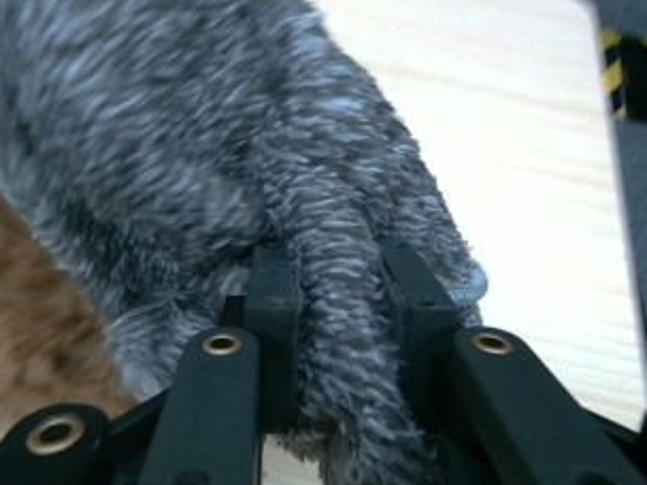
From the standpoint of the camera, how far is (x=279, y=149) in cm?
9.6

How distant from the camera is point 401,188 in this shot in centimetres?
10.4

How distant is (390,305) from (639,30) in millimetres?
1753

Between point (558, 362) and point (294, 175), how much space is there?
0.616 feet

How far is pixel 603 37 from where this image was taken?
1.355m

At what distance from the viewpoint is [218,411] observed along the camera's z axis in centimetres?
5.7

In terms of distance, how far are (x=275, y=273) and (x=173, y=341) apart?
0.027 m

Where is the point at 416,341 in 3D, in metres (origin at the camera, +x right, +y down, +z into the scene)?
(0.015, 0.016, 0.079)

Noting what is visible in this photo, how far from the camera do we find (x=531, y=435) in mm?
55

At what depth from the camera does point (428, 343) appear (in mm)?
79

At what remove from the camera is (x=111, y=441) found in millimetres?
62

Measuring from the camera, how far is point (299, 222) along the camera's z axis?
0.300 ft

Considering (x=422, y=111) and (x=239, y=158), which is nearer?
(x=239, y=158)

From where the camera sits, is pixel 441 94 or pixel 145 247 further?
pixel 441 94

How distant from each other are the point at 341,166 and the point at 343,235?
0.58 inches

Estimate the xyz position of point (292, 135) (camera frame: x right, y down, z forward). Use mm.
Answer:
(-7, -22, 95)

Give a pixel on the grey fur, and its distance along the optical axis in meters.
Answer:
(339, 305), 0.084 meters

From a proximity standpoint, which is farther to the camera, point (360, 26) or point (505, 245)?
point (360, 26)
